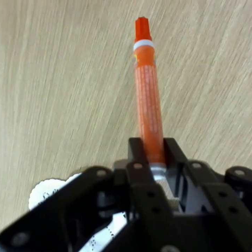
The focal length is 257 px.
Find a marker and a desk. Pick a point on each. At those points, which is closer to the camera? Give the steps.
Marker: pixel (148, 98), depth ≈ 16.4 cm
Desk: pixel (36, 87), depth ≈ 31.1 cm
Comparison: 16.4 < 31.1
Closer: marker
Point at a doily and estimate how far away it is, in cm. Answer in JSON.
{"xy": [41, 189], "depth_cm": 35.9}
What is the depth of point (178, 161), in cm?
13.5
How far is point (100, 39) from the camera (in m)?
0.27
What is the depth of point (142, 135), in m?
0.16
